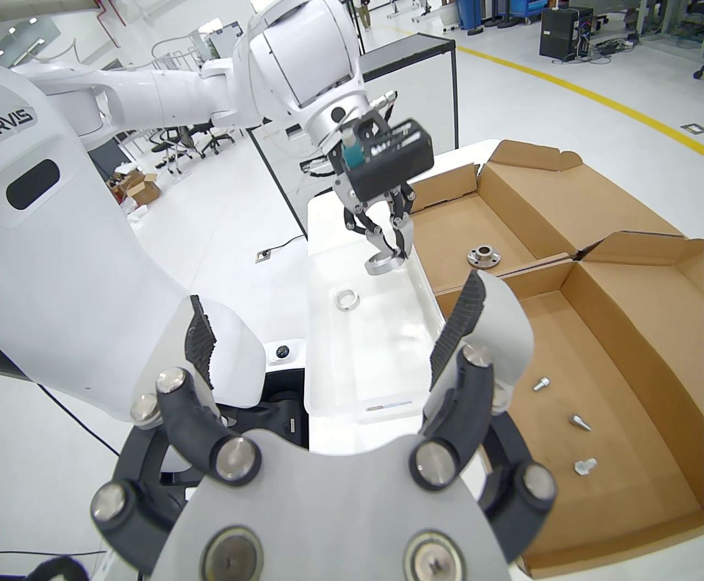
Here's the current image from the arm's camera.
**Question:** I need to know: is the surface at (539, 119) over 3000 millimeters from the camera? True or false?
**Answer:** false

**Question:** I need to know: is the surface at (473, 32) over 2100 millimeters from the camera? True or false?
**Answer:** true

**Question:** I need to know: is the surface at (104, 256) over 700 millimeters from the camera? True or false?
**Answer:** false

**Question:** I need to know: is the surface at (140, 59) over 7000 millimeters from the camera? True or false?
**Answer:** false

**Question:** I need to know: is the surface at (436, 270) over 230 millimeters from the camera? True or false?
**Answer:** true

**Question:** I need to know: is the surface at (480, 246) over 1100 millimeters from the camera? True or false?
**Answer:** false

